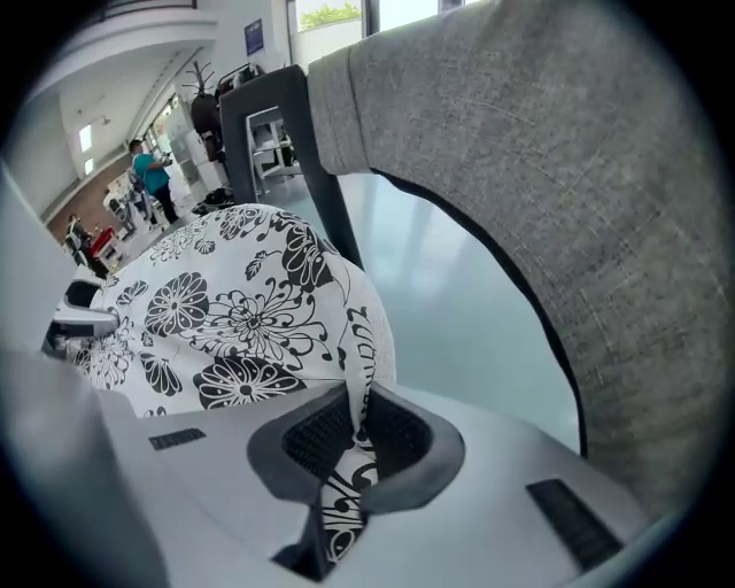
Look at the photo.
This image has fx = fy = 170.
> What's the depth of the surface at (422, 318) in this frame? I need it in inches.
About 23.7 in.
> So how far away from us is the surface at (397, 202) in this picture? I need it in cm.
About 118.4 cm.
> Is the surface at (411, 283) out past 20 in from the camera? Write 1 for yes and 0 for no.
1
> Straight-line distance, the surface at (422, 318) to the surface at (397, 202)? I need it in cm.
About 97.1 cm.
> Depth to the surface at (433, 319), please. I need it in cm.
About 59.7 cm.
